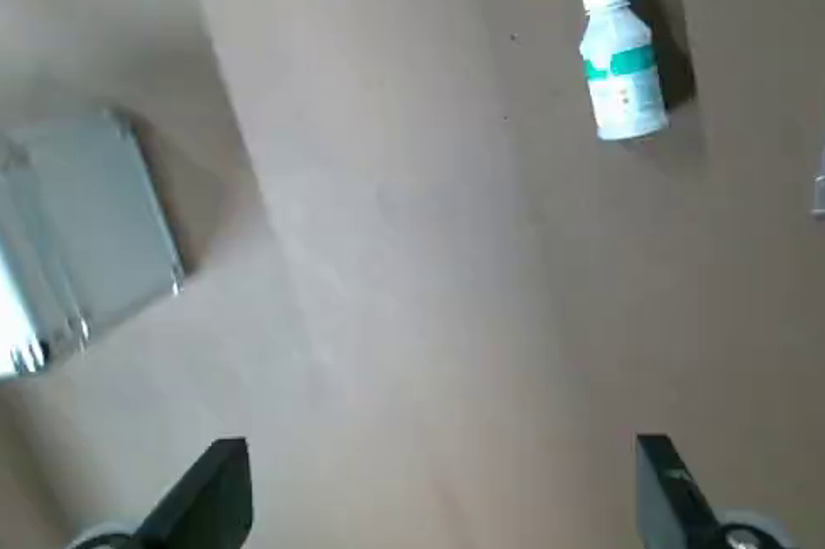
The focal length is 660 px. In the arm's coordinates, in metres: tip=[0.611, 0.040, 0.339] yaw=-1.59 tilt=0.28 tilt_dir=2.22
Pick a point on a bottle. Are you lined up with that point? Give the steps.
Bottle: pixel (621, 83)
Going straight down, the gripper lands at: (576, 157)
Gap right in the image ≈ 0.030 m
Gap up in the image ≈ 0.058 m
Image right, in the arm's axes = (cos(yaw), sin(yaw)) = (cos(-1.59), sin(-1.59)) = (-0.019, -1.000)
Image up, in the arm's axes = (-sin(yaw), cos(yaw)) = (1.000, -0.019)
Move = gap right × image right + gap up × image up = 0.030 × (-0.019, -1.000) + 0.058 × (1.000, -0.019) = (0.057, -0.031) m
Target = tip + move = (0.611, 0.040) + (0.057, -0.031) = (0.668, 0.009) m
Length of the move = √(0.057² + (-0.031)²) = 0.065 m
Lined up (within 0.02 m)? 0.065 ≥ 0.02, so no
